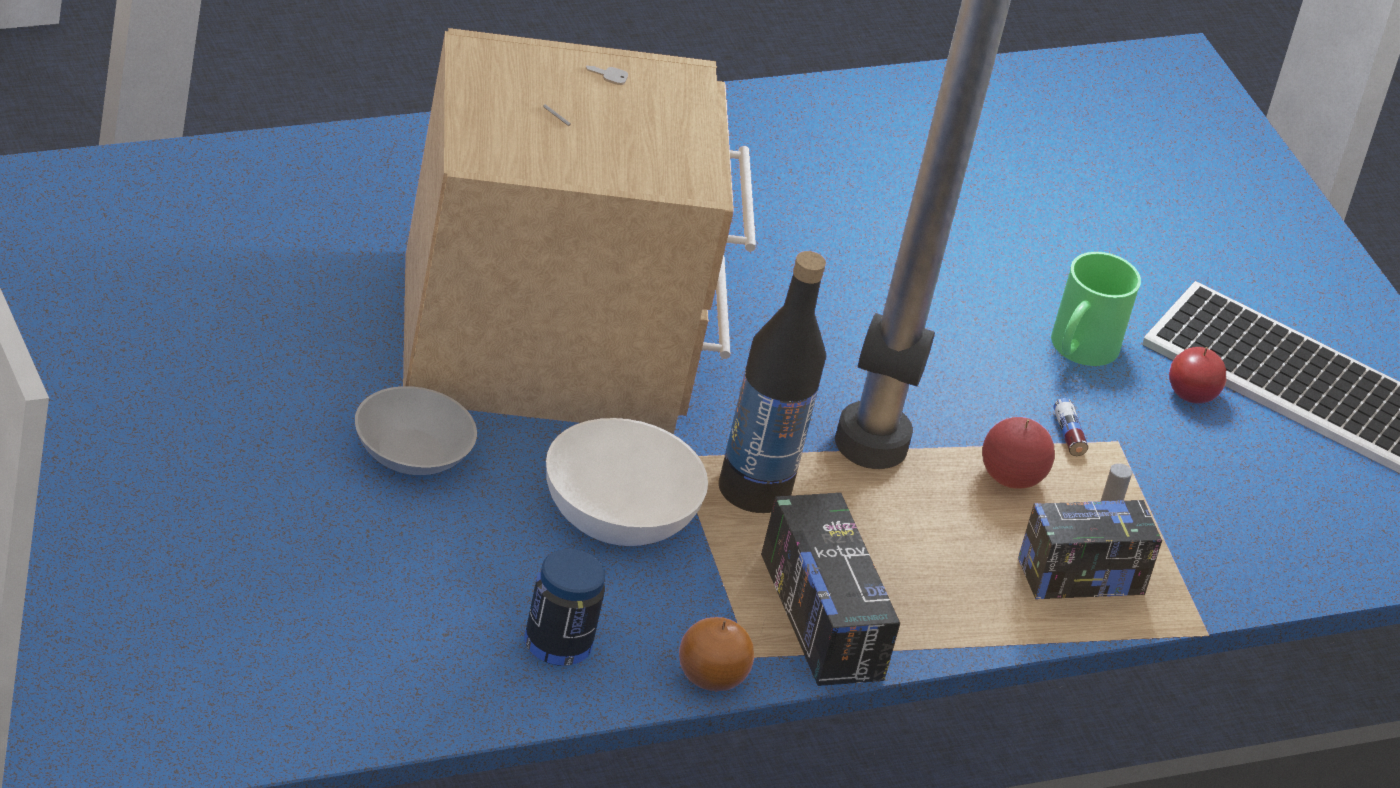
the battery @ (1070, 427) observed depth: 5.07 m.
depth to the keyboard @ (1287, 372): 5.22 m.
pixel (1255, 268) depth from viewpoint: 5.38 m.
